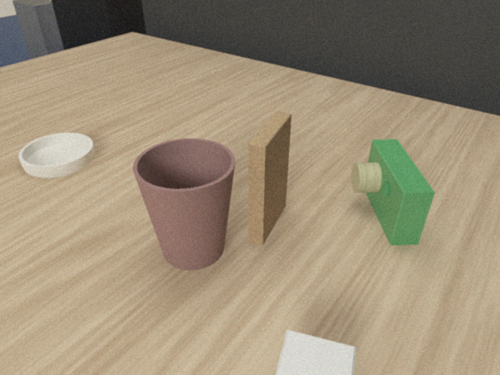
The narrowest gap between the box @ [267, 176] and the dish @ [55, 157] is 22.2 centimeters.
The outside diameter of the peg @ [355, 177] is 2.9 centimeters.
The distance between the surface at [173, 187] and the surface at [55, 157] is 21.2 centimeters.
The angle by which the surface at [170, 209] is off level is 82 deg.
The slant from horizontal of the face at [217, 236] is 82 deg.
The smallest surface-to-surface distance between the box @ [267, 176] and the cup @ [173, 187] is 1.0 centimeters.
